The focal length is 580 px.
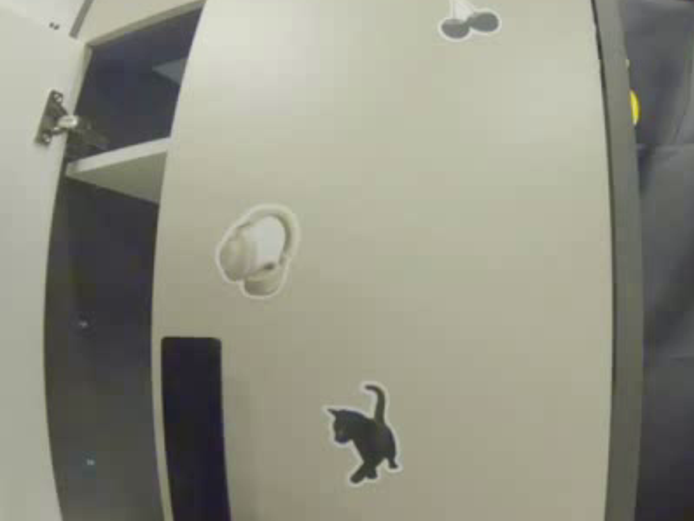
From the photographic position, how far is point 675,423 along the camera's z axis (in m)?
0.697

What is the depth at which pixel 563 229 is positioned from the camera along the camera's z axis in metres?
0.309

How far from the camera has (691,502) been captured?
0.662 metres

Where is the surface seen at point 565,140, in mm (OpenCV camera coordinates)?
(130, -87, 318)

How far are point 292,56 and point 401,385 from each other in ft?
0.868

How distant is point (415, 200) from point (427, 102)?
0.077 m

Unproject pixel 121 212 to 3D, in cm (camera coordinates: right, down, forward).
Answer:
(-26.0, -6.8, 60.3)

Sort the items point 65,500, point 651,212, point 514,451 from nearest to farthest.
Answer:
point 514,451, point 65,500, point 651,212

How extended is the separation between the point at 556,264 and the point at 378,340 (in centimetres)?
11.7

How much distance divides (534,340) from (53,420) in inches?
18.19

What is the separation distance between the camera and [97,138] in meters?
0.565

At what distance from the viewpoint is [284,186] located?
35.7 centimetres

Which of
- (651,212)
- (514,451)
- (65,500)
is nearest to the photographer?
(514,451)

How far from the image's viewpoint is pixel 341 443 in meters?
0.319

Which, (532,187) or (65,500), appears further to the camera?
(65,500)

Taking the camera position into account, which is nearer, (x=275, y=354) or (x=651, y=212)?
(x=275, y=354)

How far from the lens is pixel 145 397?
606 mm

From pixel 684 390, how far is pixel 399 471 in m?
0.621

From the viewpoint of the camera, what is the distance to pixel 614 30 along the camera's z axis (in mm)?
322

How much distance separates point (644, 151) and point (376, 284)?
702 mm

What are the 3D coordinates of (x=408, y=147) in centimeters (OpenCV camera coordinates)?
(3.6, -8.2, 34.7)

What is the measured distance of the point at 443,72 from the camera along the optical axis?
1.156 feet

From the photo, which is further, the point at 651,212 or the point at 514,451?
the point at 651,212
